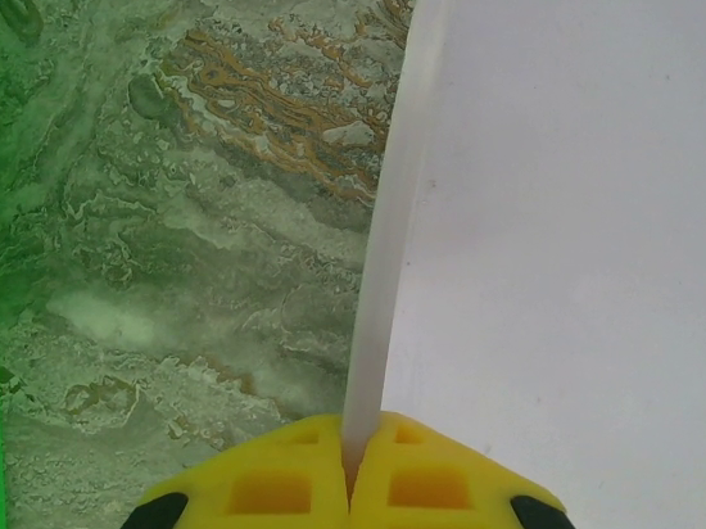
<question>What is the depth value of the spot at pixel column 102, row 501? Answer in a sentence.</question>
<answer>The depth at the spot at pixel column 102, row 501 is 15.0 centimetres.</answer>
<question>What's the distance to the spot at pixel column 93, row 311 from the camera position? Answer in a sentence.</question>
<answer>The spot at pixel column 93, row 311 is at a depth of 15.2 centimetres.</answer>
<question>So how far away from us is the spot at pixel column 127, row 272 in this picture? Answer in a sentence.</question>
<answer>Relative to the camera, the spot at pixel column 127, row 272 sits at a depth of 15.4 centimetres.</answer>
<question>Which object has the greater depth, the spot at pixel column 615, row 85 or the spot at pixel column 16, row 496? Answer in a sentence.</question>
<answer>Of the spot at pixel column 615, row 85 and the spot at pixel column 16, row 496, the one sitting further away is the spot at pixel column 615, row 85.</answer>
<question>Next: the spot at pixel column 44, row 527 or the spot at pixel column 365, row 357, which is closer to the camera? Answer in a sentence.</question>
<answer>Between the spot at pixel column 44, row 527 and the spot at pixel column 365, row 357, the one more in the foreground is the spot at pixel column 365, row 357.</answer>
